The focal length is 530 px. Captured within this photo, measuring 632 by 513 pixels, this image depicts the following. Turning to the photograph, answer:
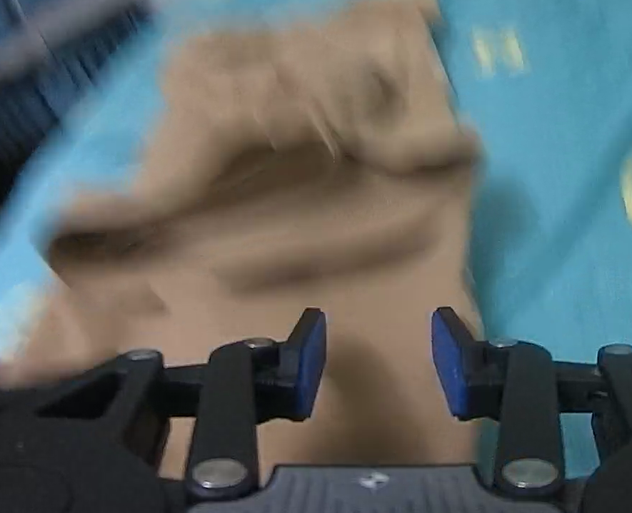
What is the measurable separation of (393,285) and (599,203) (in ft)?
0.379

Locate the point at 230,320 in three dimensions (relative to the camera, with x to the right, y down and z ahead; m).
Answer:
(-0.030, 0.023, 0.186)

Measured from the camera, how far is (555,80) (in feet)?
0.926

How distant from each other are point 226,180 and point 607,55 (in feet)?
0.837

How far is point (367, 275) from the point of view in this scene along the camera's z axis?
0.601ft

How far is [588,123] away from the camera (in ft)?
0.824

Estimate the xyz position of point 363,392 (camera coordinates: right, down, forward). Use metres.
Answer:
(0.013, 0.041, 0.156)

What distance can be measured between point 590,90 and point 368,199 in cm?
17.2

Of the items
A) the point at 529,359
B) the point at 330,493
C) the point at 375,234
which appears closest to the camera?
the point at 330,493

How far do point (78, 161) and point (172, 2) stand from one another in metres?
1.004

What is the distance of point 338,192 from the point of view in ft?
0.674

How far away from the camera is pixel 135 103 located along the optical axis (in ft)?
1.444

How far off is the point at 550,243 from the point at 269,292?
0.391ft

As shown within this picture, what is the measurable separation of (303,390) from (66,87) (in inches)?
42.20

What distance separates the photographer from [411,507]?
2.13 inches

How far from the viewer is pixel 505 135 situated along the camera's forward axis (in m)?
0.259

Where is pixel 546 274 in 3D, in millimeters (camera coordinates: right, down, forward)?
(93, 9, 203)

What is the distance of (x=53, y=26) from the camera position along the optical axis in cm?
96.9

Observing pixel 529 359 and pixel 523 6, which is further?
pixel 523 6

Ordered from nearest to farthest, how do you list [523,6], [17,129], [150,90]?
[523,6], [150,90], [17,129]

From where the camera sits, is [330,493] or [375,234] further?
[375,234]

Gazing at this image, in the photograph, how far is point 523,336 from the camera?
0.189 metres

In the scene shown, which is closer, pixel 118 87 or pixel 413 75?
pixel 413 75
